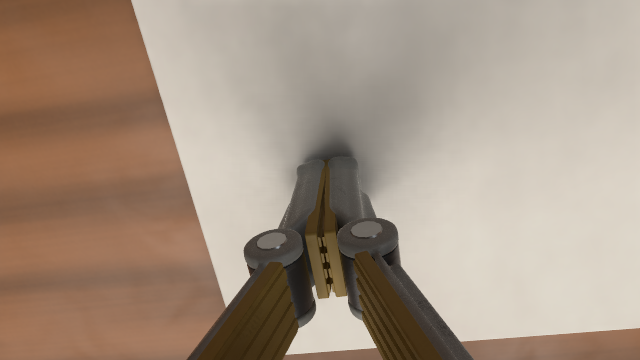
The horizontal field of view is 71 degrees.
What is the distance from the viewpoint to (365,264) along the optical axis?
11.1cm

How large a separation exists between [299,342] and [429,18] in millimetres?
159

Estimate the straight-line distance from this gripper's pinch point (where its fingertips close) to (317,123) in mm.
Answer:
31

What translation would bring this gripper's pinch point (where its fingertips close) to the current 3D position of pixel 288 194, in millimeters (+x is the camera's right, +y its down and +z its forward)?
(-17, -2, 16)

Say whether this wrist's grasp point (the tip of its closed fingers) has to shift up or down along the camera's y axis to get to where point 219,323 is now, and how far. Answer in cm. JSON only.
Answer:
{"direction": "down", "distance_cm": 2.3}

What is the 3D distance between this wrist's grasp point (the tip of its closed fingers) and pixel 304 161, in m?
0.022

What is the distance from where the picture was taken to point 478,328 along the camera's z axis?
0.210m

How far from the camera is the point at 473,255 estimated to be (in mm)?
195

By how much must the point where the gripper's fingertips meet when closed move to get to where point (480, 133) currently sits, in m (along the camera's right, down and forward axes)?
(0.058, -0.026, 0.000)

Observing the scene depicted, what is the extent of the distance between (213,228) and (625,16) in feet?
0.578

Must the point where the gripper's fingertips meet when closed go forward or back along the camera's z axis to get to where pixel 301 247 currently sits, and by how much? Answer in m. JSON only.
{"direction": "back", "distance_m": 0.048}

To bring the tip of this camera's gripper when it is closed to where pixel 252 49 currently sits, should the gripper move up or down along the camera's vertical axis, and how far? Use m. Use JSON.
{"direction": "up", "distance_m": 0.057}

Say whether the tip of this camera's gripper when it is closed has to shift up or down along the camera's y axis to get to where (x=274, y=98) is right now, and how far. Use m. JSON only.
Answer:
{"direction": "up", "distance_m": 0.040}

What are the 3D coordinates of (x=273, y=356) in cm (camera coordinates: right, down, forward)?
(-1.2, 4.5, 11.3)

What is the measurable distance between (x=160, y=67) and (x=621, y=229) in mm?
197

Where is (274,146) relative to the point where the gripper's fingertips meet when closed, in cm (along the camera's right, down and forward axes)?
(-2.2, -2.2, 0.8)

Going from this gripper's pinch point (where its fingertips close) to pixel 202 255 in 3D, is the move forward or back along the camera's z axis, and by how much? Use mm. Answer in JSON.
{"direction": "forward", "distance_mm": 35}

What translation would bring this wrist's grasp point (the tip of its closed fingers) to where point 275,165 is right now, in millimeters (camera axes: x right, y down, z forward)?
(-22, -14, 12)

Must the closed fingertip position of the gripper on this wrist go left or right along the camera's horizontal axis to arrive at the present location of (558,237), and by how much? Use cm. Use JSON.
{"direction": "right", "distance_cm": 9.6}

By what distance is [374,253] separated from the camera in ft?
0.379
